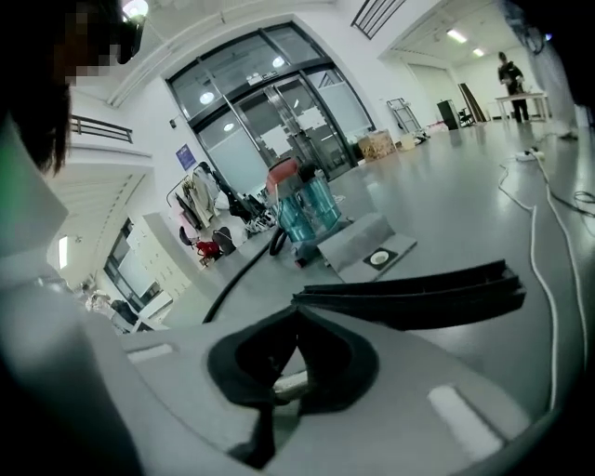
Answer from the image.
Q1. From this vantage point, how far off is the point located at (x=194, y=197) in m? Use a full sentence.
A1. The estimated depth of the point located at (x=194, y=197) from the camera is 1.98m.

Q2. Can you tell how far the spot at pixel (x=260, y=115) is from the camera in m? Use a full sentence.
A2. In camera coordinates, the spot at pixel (x=260, y=115) has a depth of 2.30m.

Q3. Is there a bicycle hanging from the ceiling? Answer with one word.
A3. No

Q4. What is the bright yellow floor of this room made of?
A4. The floor is grey, not bright yellow, and its material isn't clear from the photo.

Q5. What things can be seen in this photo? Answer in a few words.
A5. Glass doors, hanging clothes, cables, cardboard box, people, table, ceiling lights.

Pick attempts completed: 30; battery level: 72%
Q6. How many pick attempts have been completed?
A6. 30 pick attempts have been completed.

